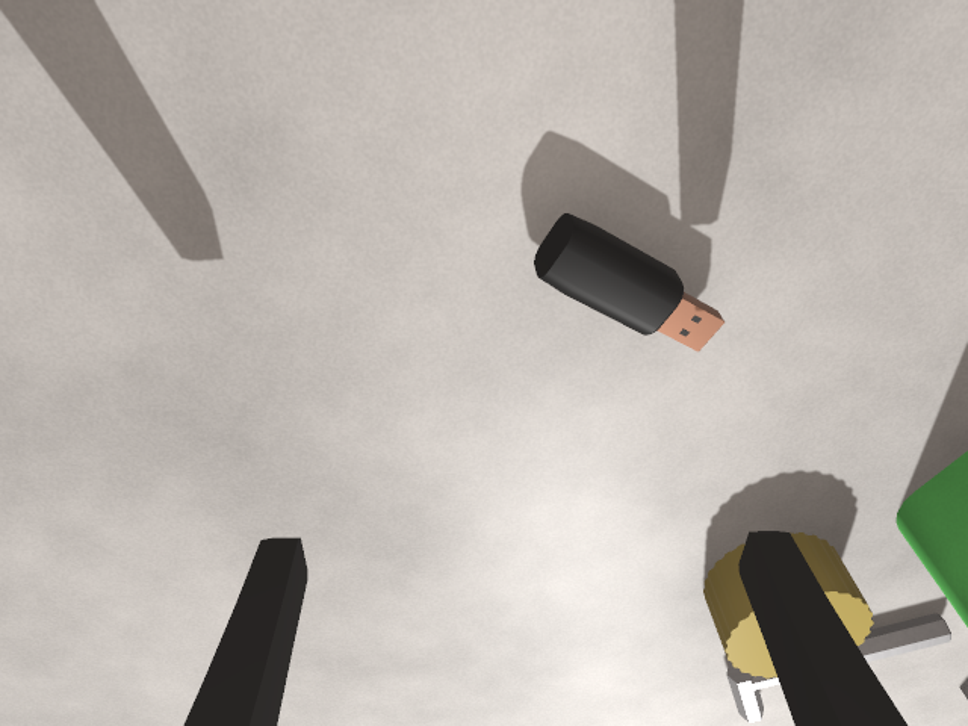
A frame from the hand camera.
The lateral shift required before the jaws line up with the spot at x=327, y=711 is 0.057m left.
Looking down the gripper's axis, the fingertips are behind the spot at x=327, y=711 by 0.035m.
Relative to the camera, the plug sits at a depth of 0.128m.
